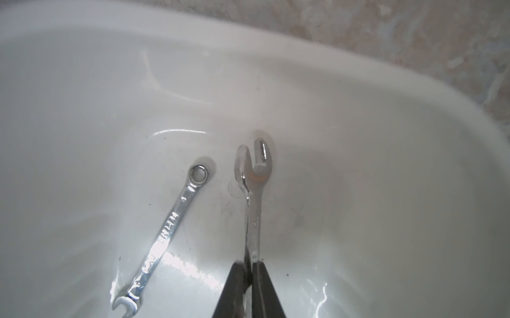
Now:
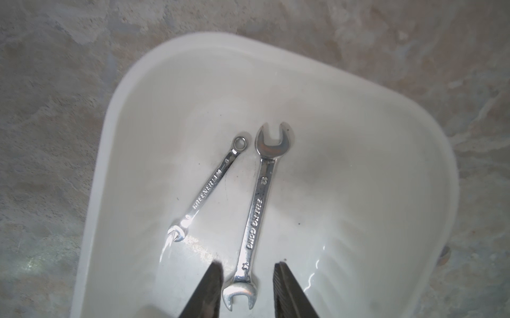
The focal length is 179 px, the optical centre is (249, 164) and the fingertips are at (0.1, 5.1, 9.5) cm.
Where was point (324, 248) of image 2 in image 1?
[326, 295]
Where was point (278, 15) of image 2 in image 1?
[225, 0]
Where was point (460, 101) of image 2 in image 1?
[464, 82]
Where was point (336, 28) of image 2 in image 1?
[301, 9]
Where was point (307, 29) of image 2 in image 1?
[264, 14]
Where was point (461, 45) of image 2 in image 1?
[455, 15]
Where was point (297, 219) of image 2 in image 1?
[285, 265]
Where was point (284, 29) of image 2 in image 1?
[234, 17]
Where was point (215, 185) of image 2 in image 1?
[172, 234]
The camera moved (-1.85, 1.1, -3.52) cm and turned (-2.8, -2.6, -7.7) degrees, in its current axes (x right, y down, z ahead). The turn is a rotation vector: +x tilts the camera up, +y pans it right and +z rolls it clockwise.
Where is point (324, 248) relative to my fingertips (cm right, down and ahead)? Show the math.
Same point in image 1: (326, 295)
Lens distortion: small
Without the rotation = (326, 295) rotated by (2.8, 2.6, 7.7) degrees = (315, 294)
Disparity in y = 294 − 248 = 46 px
Pixels from centre = 294 − 164 = 130 px
Depth = (focal length × move down − pixels from centre × move ahead) / disparity = (179 × 1.1 − 130 × (-3.52)) / 46 = (196.9 − (-457.6)) / 46 = 654.5 / 46 = 14.2 cm
Right of the camera ≈ 6.0 cm
Down from the camera ≈ 6.2 cm
From the fingertips = (right, down, depth) − fingertips = (6.0, 6.2, 14.2) − (0.1, 5.1, 9.5) = (5.9, 1.1, 4.7) cm
Between the fingers? no
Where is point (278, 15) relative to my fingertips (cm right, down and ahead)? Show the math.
Same point in image 1: (225, 0)
Lens distortion: small
Without the rotation = (225, 0) rotated by (2.8, 2.6, 7.7) degrees = (256, -18)
Disparity in y = -18 − 15 = -33 px
Pixels from centre = -18 − 164 = -182 px
Depth = (focal length × move down − pixels from centre × move ahead) / disparity = (179 × 1.1 − (-182) × (-3.52)) / (-33) = (196.9 − 640.64) / (-33) = -443.74 / (-33) = 13.4 cm
Right of the camera ≈ 2.2 cm
Down from the camera ≈ -10.4 cm
From the fingertips = (right, down, depth) − fingertips = (2.2, -10.4, 13.4) − (0.1, 5.1, 9.5) = (2.1, -15.5, 3.9) cm
Between the fingers? no
